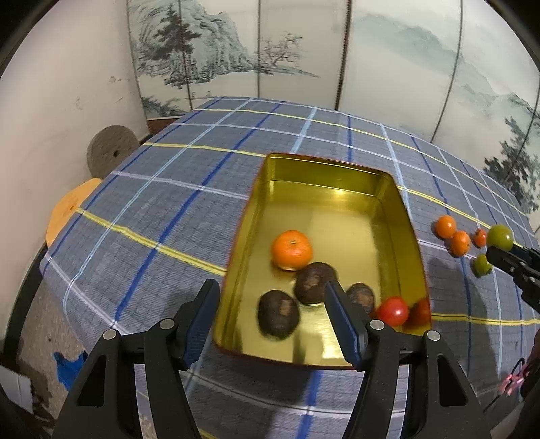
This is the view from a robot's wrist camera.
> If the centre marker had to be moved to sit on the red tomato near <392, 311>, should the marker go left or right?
right
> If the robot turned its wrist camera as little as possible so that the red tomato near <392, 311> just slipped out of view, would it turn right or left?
left
